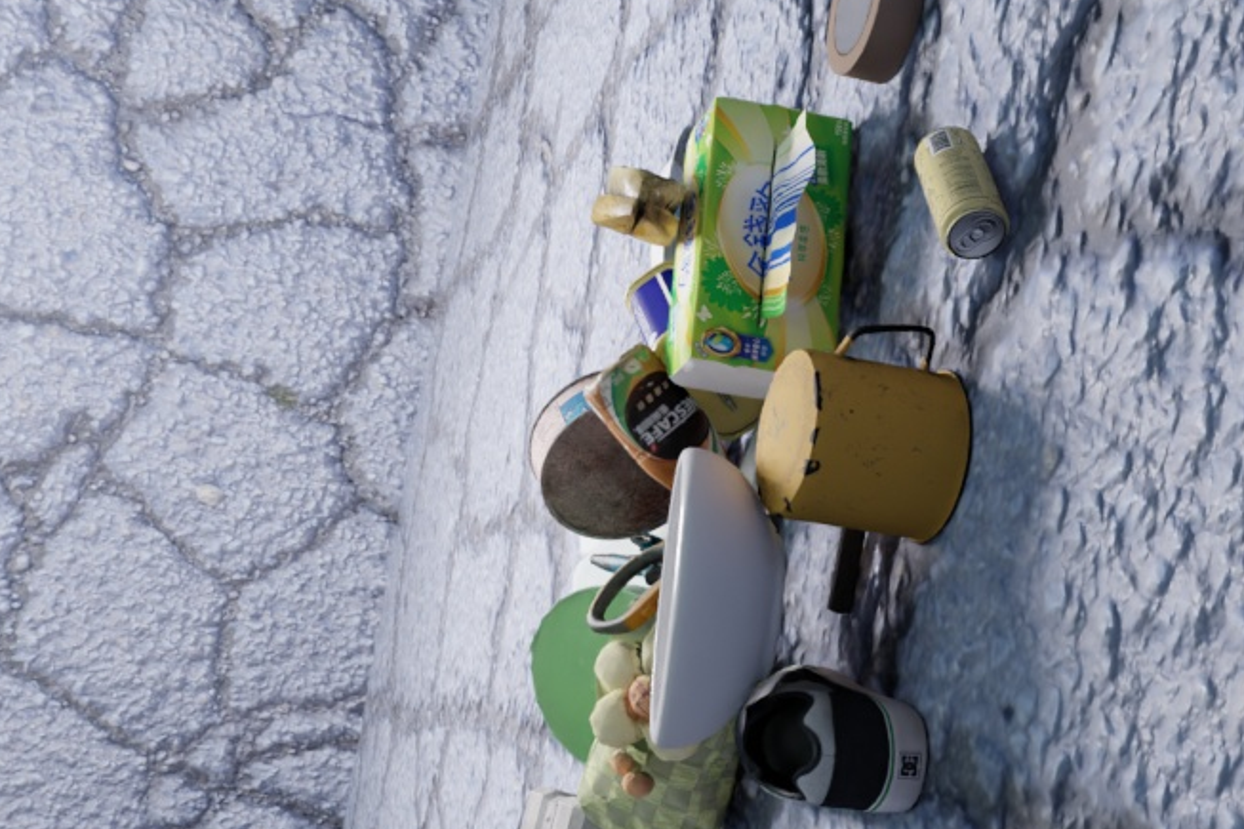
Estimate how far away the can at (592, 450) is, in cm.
131.4
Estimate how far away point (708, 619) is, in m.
1.00
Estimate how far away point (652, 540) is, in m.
1.39
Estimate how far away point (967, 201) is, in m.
0.96
